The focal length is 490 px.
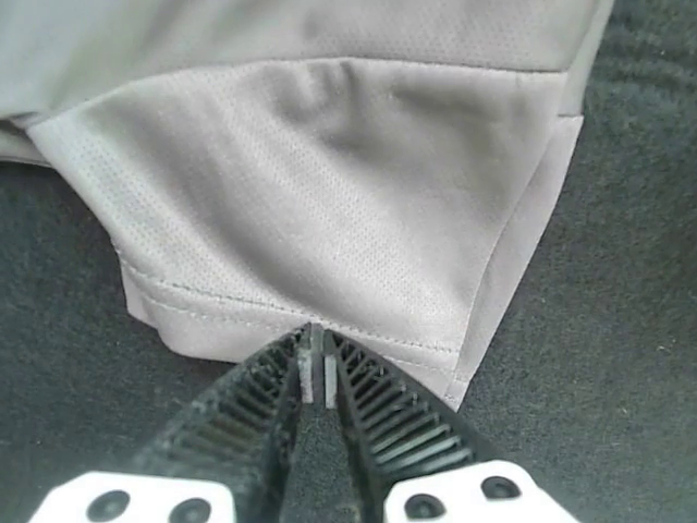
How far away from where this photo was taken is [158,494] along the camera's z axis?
74 mm

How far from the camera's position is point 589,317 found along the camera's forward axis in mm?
160

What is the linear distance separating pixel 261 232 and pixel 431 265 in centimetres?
4.8

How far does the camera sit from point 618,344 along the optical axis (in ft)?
0.532

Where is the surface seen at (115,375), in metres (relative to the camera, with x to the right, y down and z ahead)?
(-0.078, 0.041, 0.171)

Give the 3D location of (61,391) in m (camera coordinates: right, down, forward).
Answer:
(-0.098, 0.048, 0.173)

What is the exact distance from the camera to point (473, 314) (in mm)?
146

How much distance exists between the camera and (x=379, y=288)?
0.138 meters

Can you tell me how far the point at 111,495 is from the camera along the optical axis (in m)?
0.075

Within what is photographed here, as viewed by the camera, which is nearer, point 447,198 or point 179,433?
point 179,433

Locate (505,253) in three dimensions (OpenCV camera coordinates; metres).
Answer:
(0.046, 0.000, 0.141)

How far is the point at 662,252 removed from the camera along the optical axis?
0.504ft

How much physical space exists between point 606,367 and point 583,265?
37 mm

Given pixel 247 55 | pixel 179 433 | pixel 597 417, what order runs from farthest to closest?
1. pixel 597 417
2. pixel 247 55
3. pixel 179 433

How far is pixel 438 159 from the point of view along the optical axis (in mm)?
131

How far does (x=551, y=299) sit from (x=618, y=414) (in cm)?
4.9

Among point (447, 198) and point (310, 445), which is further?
point (310, 445)

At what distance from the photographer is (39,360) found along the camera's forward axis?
0.170 metres

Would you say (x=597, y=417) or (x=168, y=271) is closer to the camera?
(x=168, y=271)

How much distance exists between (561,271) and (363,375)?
3.27 inches

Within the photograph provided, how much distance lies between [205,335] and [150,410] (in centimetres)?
5.5

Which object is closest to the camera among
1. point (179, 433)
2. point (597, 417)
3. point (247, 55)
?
point (179, 433)

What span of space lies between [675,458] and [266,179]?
17.0 centimetres
